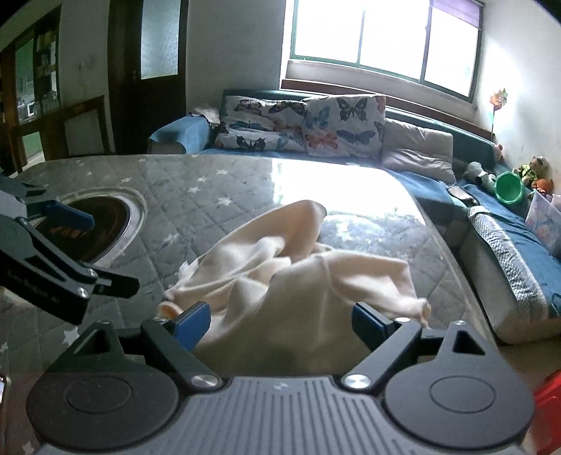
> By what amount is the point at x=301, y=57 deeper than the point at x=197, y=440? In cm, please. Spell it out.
Two hundred five centimetres.
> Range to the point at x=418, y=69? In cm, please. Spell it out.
One hundred ninety-eight centimetres.
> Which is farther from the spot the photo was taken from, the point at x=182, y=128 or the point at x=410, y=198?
The point at x=182, y=128.
